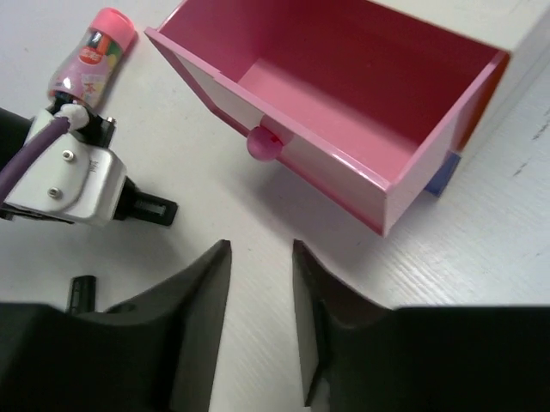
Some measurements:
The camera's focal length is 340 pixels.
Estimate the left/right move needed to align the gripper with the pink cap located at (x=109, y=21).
left: 185 mm
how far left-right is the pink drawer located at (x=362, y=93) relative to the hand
right: 58 mm
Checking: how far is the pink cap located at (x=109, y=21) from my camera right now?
~380 mm
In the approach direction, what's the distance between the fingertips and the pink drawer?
~100 mm
